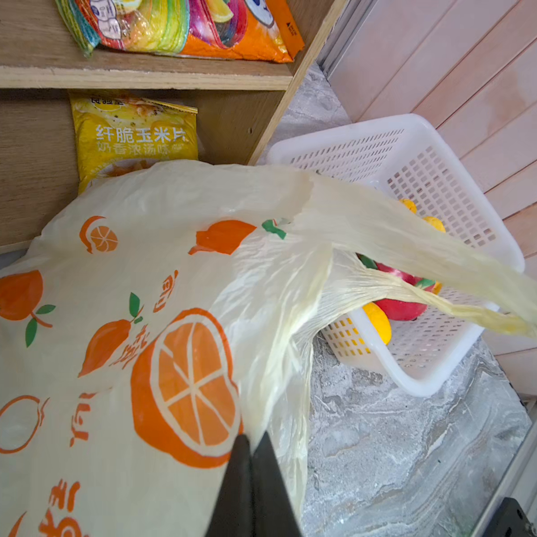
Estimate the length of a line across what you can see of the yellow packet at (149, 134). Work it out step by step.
Real size ≈ 12.2 cm
Edges: (76, 142), (196, 130)
Size in the image = √((196 - 76)² + (142 - 130)²) = 121 px
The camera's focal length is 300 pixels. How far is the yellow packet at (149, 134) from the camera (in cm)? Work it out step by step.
Depth = focal length × real size / size in the image = 300 × 12.2 / 121 = 30.2 cm
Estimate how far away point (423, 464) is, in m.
0.362
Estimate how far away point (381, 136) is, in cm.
42.5
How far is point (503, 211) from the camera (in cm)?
49.9
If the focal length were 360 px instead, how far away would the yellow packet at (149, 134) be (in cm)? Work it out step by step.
Depth = focal length × real size / size in the image = 360 × 12.2 / 121 = 36.3 cm
